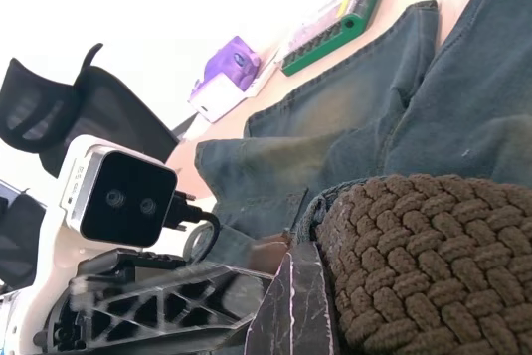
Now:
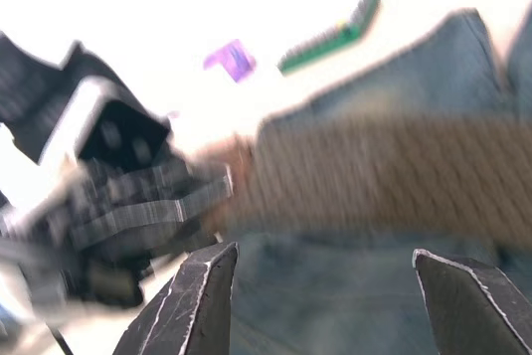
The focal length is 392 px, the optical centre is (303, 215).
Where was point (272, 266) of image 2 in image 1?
hidden
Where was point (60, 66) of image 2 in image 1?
[70, 86]
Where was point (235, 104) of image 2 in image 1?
[240, 110]
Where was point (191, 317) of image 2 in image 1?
on the gripper
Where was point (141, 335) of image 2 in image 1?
on the gripper
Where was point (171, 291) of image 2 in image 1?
on the gripper
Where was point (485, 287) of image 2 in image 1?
on the gripper
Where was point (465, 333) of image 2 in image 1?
on the gripper
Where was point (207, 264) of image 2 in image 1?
on the gripper
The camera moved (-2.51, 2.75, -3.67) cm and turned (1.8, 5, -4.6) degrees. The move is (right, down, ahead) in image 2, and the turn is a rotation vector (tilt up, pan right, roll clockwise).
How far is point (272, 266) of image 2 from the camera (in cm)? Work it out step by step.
Same point in image 1: hidden, so can't triangulate
Depth by eye ~ 29.2 cm
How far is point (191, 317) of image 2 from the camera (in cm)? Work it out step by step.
Same point in image 1: it moves with the camera, so can't triangulate
Depth by eye ~ 6.7 cm
